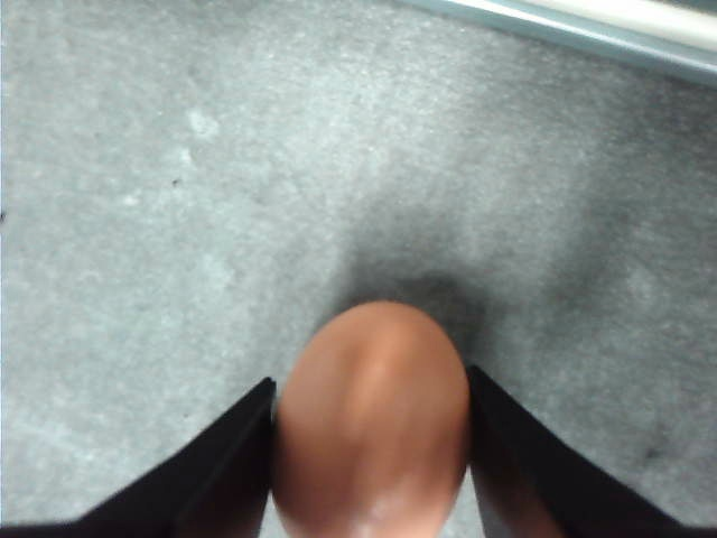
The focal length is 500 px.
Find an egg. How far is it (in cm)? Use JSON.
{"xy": [372, 434], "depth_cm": 9.1}
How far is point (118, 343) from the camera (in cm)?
14.6
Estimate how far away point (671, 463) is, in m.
0.12
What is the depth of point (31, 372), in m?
0.15
